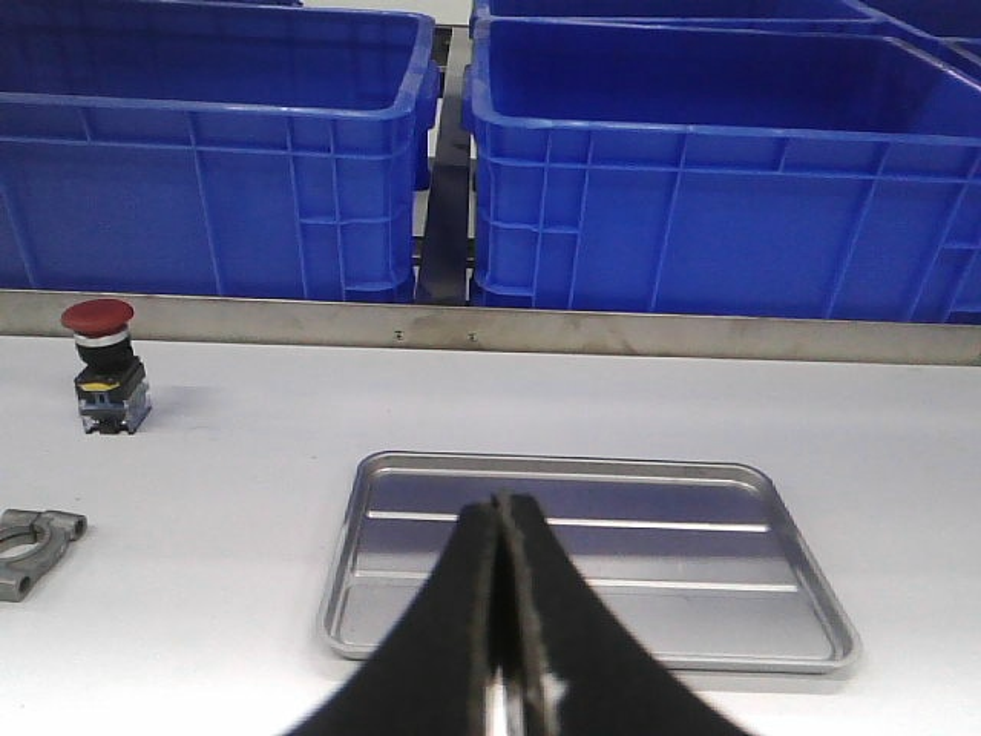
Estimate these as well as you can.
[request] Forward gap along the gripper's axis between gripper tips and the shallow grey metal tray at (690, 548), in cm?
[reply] 23.3 centimeters
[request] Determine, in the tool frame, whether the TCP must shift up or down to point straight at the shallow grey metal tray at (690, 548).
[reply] down
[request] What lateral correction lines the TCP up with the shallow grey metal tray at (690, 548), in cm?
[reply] right: 10.1 centimeters
